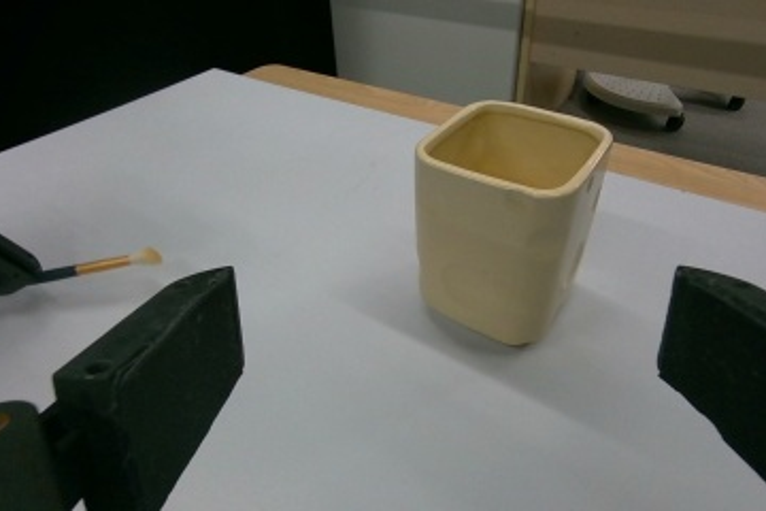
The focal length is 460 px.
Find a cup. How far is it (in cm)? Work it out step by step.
Position in the image: (509, 162)
Endpoints: (466, 323), (525, 108)
Size in the image = √((525 − 466)² + (323 − 108)²) = 223 px
Actual size ≈ 12.5 cm
Distance = focal length × actual size ÷ size in the image = 460 × 12.5 ÷ 223 = 25.8 cm
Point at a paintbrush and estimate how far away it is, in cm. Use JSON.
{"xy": [147, 256], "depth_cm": 31.0}
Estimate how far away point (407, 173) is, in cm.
41.5
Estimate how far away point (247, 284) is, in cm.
31.4
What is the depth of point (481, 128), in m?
0.270
